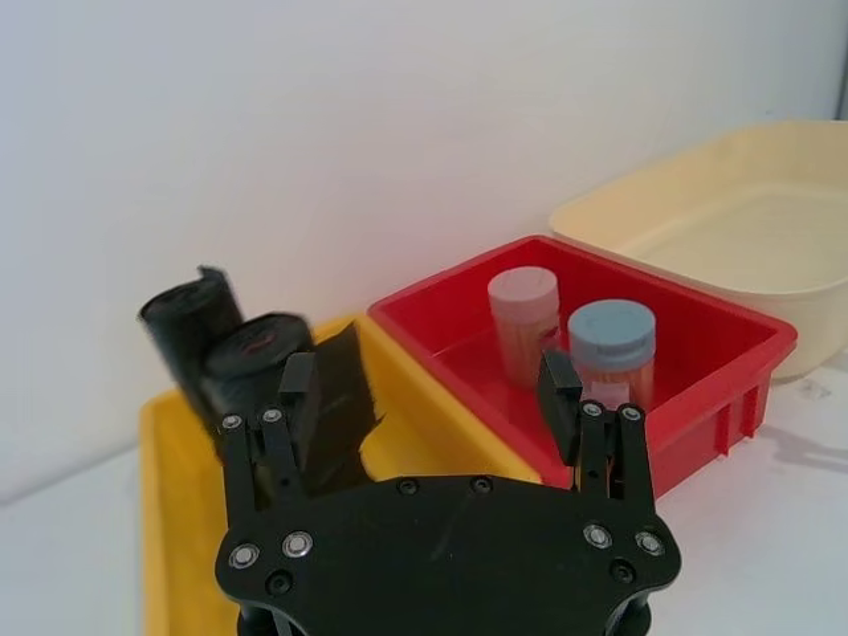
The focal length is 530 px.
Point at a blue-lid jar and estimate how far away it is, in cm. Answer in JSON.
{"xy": [612, 339], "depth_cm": 29.8}
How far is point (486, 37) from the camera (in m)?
0.476
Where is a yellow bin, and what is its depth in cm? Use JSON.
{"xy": [166, 524], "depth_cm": 27.9}
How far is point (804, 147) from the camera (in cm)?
57.1
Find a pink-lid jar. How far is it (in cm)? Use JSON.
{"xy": [524, 309], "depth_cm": 36.7}
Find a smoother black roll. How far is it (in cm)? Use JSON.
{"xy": [261, 362], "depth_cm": 20.6}
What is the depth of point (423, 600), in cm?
9.0
